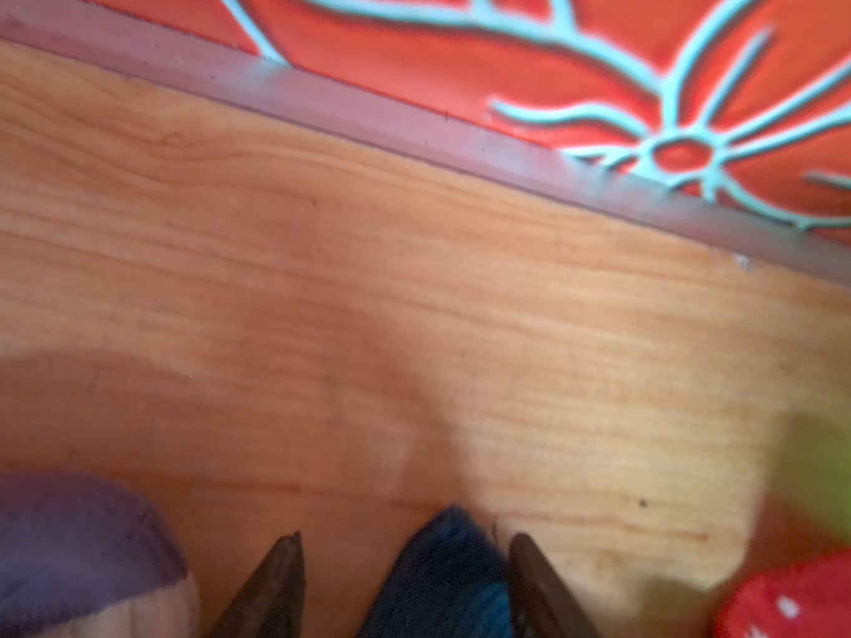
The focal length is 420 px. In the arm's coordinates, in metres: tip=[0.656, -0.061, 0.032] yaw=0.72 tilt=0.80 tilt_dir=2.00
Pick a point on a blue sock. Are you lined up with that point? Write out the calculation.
Blue sock: at (439, 607)
Spot straight below the gripper: (388, 551)
Offset right in the picture ≈ 0.011 m
Offset up in the picture ≈ -0.011 m
Picture right, in the arm's axes = (cos(yaw), sin(yaw)) = (cos(0.72), sin(0.72)) = (0.752, 0.659)
Picture up, in the arm's axes = (-sin(yaw), cos(yaw)) = (-0.659, 0.752)
Move = offset right × picture right + offset up × picture up = 0.011 × (0.752, 0.659) + (-0.011) × (-0.659, 0.752) = (0.016, -0.001) m
Target = tip + move = (0.656, -0.061) + (0.016, -0.001) = (0.672, -0.062) m
Distance to move = √(0.016² + (-0.001)²) = 0.016 m
Lined up (within 0.02 m)? 0.016 < 0.02, so yes
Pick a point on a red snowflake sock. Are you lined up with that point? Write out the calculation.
Red snowflake sock: at (828, 618)
Spot straight below the gripper: (388, 551)
Offset right in the picture ≈ 0.122 m
Offset up in the picture ≈ -0.022 m
Picture right, in the arm's axes = (cos(yaw), sin(yaw)) = (cos(0.72), sin(0.72)) = (0.752, 0.659)
Picture up, in the arm's axes = (-sin(yaw), cos(yaw)) = (-0.659, 0.752)
Move = offset right × picture right + offset up × picture up = 0.122 × (0.752, 0.659) + (-0.022) × (-0.659, 0.752) = (0.106, 0.064) m
Target = tip + move = (0.656, -0.061) + (0.106, 0.064) = (0.762, 0.003) m
Distance to move = √(0.106² + 0.064²) = 0.124 m
Lined up (within 0.02 m)? 0.124 ≥ 0.02, so no
